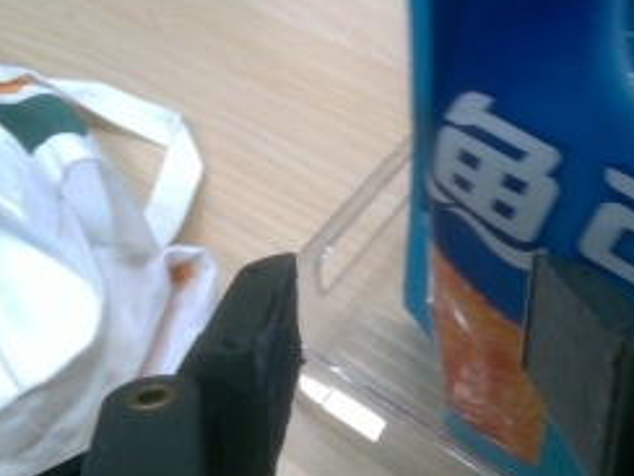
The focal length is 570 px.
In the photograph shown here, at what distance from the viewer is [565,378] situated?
0.09 m

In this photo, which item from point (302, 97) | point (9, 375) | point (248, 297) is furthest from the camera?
point (302, 97)

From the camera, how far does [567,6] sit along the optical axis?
0.11 meters

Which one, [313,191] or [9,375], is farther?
[313,191]

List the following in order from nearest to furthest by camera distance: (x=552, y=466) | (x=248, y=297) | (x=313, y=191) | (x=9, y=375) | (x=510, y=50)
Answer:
(x=248, y=297), (x=510, y=50), (x=552, y=466), (x=9, y=375), (x=313, y=191)

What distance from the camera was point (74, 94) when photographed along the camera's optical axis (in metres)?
0.38

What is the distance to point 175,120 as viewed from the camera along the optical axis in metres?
0.37

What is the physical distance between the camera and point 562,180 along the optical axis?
128 millimetres

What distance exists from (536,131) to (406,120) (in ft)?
0.81

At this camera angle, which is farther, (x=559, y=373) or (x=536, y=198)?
(x=536, y=198)

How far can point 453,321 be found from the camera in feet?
0.61

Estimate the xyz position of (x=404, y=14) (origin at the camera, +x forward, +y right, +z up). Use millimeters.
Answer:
(439, 68, 173)

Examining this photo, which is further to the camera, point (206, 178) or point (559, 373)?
point (206, 178)

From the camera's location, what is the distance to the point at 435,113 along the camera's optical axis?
0.14 metres

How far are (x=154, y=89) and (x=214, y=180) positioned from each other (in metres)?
0.10

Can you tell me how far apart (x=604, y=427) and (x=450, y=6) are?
0.317 feet

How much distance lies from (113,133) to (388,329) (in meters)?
0.23

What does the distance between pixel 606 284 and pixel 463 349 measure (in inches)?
4.22

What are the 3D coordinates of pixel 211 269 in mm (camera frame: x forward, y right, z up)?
(280, -51, -15)

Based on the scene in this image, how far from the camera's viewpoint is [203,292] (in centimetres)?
27.6

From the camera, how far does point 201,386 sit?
0.07m

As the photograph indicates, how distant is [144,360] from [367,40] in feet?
0.93

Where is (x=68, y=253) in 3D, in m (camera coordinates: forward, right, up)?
(0.271, -0.114, -0.007)
